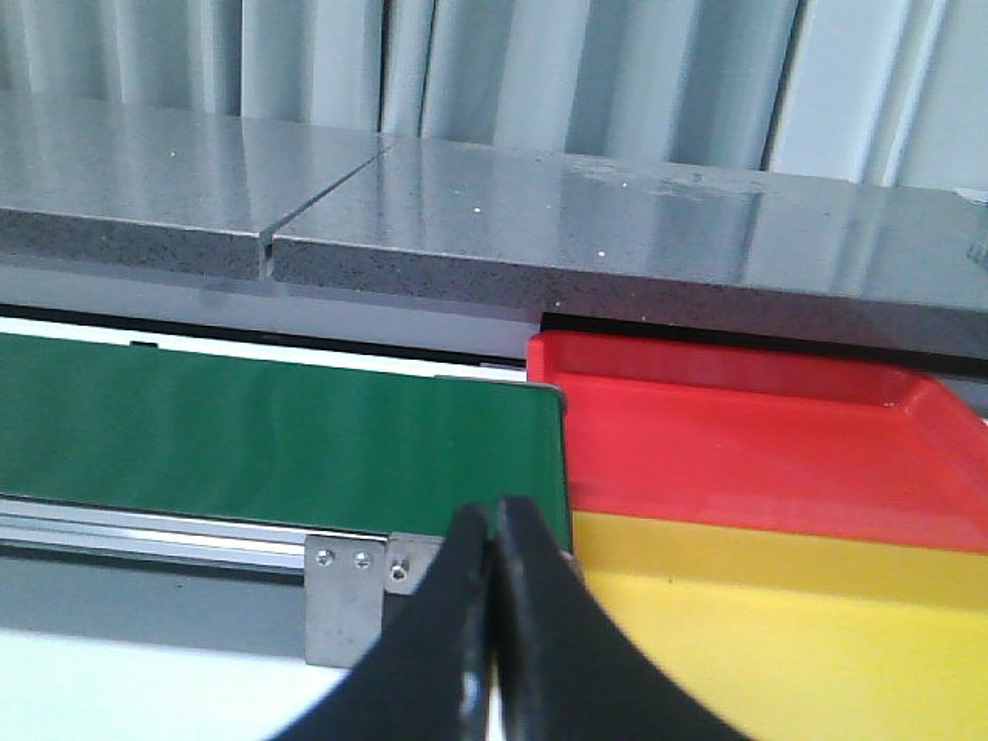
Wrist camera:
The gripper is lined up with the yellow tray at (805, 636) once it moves 0.148 meters right and 0.189 meters down.
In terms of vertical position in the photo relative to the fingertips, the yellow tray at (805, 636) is further down.
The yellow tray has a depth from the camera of 0.372 meters.
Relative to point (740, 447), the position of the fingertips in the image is lower.
